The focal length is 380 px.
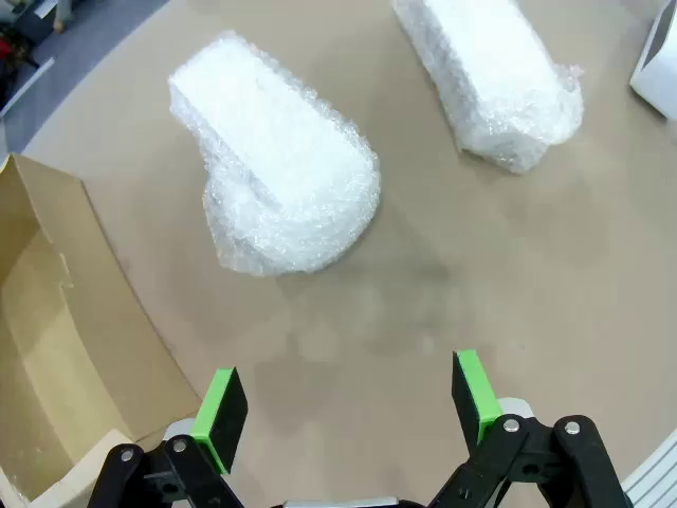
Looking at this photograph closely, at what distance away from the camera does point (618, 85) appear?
230 mm

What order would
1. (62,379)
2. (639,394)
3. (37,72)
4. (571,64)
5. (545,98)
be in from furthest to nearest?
(37,72) → (62,379) → (571,64) → (639,394) → (545,98)

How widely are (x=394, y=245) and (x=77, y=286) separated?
0.217 meters

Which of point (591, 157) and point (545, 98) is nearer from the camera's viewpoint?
point (545, 98)

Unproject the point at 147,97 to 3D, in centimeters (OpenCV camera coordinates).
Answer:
(-17.6, -14.8, 29.7)

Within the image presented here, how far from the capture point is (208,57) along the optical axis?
195mm

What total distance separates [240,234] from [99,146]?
0.764 feet

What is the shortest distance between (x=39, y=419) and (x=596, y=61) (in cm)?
59.9

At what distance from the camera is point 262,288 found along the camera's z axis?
0.855 feet

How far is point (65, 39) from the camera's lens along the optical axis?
1.644 meters

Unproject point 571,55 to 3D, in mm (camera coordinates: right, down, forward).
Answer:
(186, -165, 239)

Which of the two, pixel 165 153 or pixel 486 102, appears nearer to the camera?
pixel 486 102

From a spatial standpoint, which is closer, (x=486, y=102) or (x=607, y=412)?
(x=486, y=102)

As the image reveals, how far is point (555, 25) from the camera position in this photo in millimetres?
243

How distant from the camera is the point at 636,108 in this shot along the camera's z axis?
226 mm

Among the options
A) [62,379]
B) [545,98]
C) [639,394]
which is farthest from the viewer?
[62,379]

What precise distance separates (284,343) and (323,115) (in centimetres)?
15.0

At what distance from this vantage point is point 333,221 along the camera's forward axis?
0.577ft

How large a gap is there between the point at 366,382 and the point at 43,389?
0.318m

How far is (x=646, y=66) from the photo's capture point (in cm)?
19.3

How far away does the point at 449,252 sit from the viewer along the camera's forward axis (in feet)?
0.797

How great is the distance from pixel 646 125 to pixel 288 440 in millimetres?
367

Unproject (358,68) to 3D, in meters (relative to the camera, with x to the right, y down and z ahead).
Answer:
(0.013, -0.145, 0.266)
